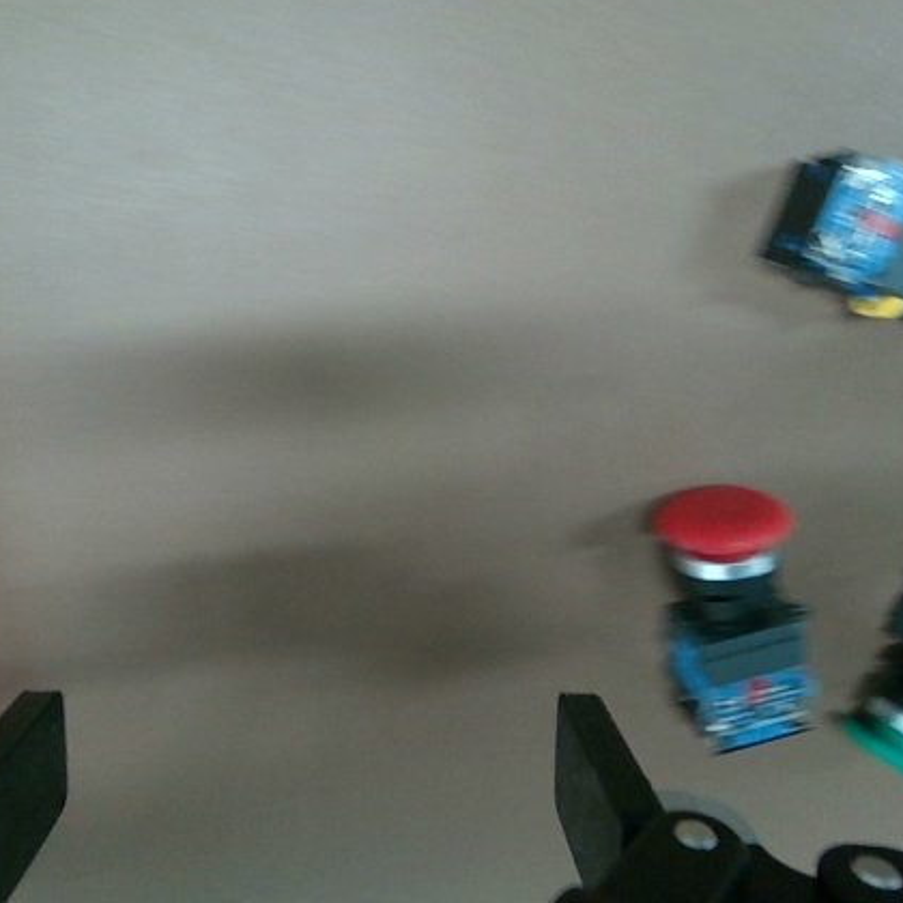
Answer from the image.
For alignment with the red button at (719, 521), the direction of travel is right.
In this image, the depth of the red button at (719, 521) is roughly 0.254 m.
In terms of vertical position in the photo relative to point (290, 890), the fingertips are further up.
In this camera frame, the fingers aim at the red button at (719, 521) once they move up.
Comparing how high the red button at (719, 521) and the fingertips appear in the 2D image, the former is higher.
